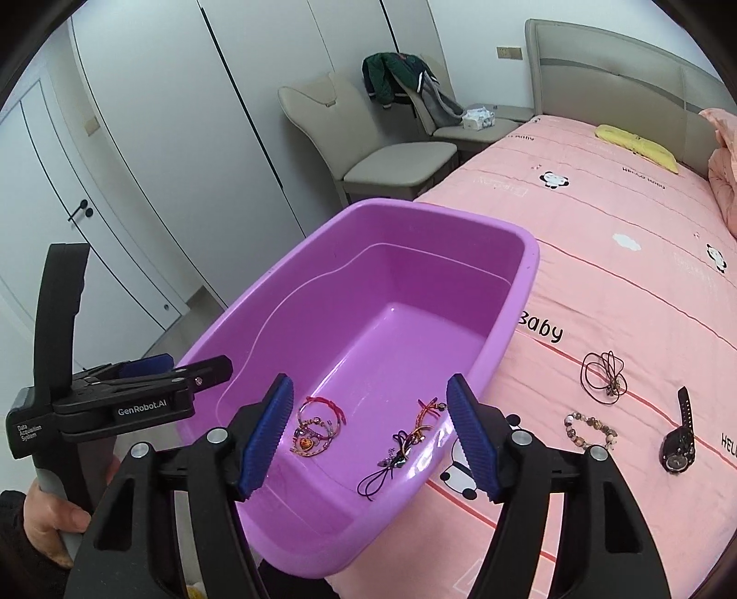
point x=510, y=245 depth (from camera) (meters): 0.26
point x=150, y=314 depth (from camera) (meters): 1.38
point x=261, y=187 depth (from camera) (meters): 1.06
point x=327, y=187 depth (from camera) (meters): 1.28
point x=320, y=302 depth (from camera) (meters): 0.37
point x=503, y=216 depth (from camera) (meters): 0.56
